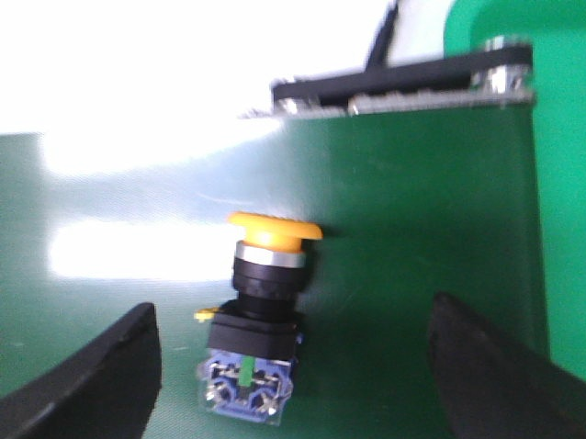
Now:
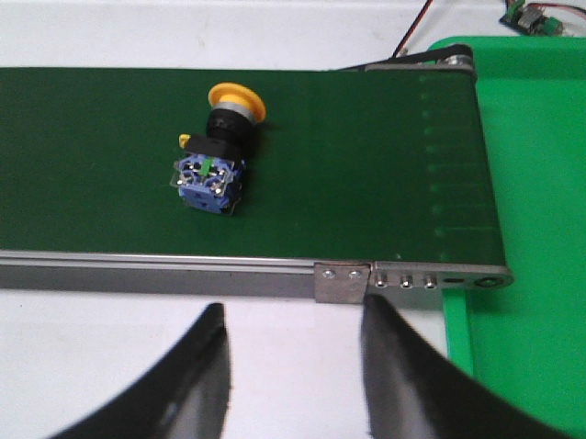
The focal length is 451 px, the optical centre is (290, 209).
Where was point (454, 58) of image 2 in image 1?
[503, 73]
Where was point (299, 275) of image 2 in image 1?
out of view
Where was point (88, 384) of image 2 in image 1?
out of view
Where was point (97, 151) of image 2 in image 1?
out of view
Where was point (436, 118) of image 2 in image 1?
[470, 206]
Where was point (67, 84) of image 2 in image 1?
out of view
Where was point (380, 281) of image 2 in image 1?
out of view
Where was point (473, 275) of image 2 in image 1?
out of view
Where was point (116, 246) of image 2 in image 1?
out of view
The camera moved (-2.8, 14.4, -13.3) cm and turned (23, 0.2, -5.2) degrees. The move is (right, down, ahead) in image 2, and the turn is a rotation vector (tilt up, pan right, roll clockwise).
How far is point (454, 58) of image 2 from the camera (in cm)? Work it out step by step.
Match in image 1: (503, 73)
Lens distortion: small
Without the rotation = (503, 73) rotated by (-23, -0.2, 5.2) degrees = (498, 277)
Disparity in y = 277 - 58 = 219 px
Pixels from centre = 277 - 209 = 68 px
Depth = (focal length * move down - pixels from centre * move ahead) / disparity = (451 * 14.4 - 68 * (-13.3)) / 219 = (6494.4 - (-904.4)) / 219 = 7398.8 / 219 = 33.8 cm
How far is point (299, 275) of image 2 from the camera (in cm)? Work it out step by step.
Match in image 1: out of view, so can't triangulate
Estimated depth ≈ 27.7 cm
